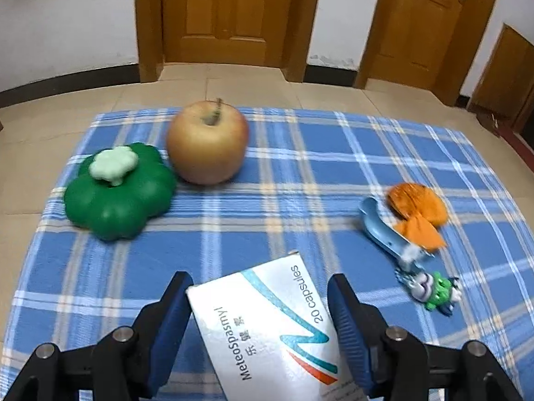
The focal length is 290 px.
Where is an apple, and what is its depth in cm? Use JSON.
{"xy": [207, 142], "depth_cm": 20.1}
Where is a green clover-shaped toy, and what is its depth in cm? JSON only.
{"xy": [119, 195], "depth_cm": 18.8}
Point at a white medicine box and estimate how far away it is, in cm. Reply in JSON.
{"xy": [281, 363], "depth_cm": 9.0}
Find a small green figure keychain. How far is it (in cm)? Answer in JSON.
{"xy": [434, 291], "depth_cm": 17.3}
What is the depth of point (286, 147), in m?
0.284
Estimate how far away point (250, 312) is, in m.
0.100
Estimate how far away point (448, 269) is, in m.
0.204
